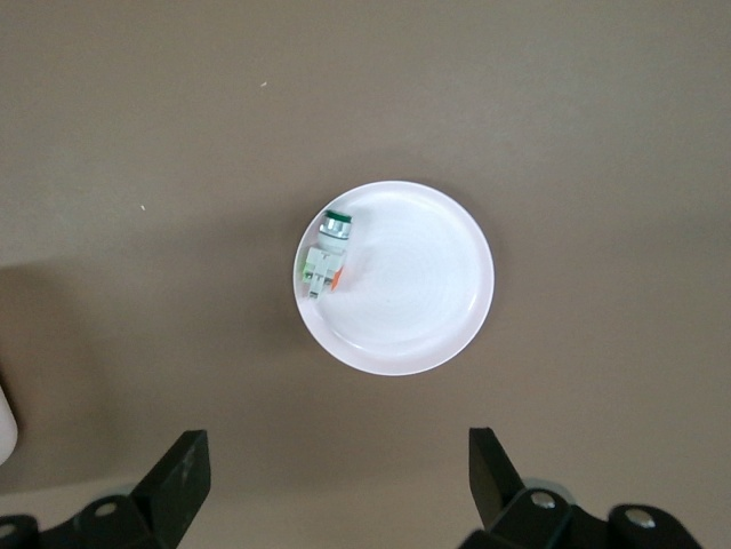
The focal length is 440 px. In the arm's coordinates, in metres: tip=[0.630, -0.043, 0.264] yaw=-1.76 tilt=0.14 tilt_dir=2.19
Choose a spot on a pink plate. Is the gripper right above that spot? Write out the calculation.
Pink plate: pixel (423, 304)
Spot straight below the gripper: (381, 277)
Error right in the image ≈ 0.041 m
Error up in the image ≈ -0.027 m
Image right, in the arm's axes = (cos(yaw), sin(yaw)) = (cos(-1.76), sin(-1.76)) = (-0.188, -0.982)
Image up, in the arm's axes = (-sin(yaw), cos(yaw)) = (0.982, -0.188)
Move = error right × image right + error up × image up = 0.041 × (-0.188, -0.982) + (-0.027) × (0.982, -0.188) = (-0.034, -0.035) m
New position = tip + move = (0.630, -0.043) + (-0.034, -0.035) = (0.596, -0.078) m
Distance to move = √((-0.034)² + (-0.035)²) = 0.049 m
Lined up (within 0.02 m)? 0.049 ≥ 0.02, so no
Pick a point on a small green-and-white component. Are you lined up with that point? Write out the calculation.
Small green-and-white component: pixel (324, 260)
Spot straight below the gripper: (381, 277)
Error right in the image ≈ -0.047 m
Error up in the image ≈ 0.023 m
Image right, in the arm's axes = (cos(yaw), sin(yaw)) = (cos(-1.76), sin(-1.76)) = (-0.188, -0.982)
Image up, in the arm's axes = (-sin(yaw), cos(yaw)) = (0.982, -0.188)
Move = error right × image right + error up × image up = -0.047 × (-0.188, -0.982) + 0.023 × (0.982, -0.188) = (0.031, 0.042) m
New position = tip + move = (0.630, -0.043) + (0.031, 0.042) = (0.661, -0.001) m
Distance to move = √(0.031² + 0.042²) = 0.052 m
Lined up (within 0.02 m)? 0.052 ≥ 0.02, so no
